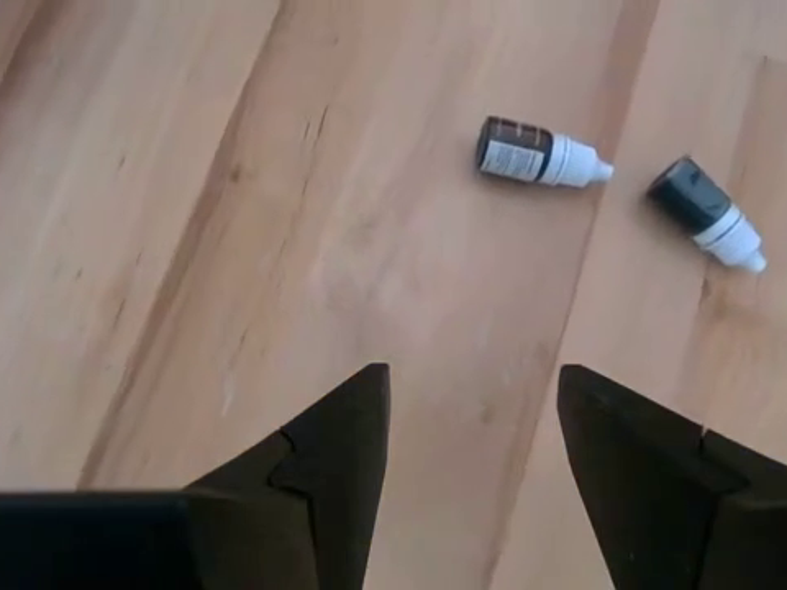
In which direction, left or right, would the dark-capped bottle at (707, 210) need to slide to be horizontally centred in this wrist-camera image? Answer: left
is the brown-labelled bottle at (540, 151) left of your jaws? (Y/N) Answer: N
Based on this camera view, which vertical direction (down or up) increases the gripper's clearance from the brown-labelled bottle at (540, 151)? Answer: down
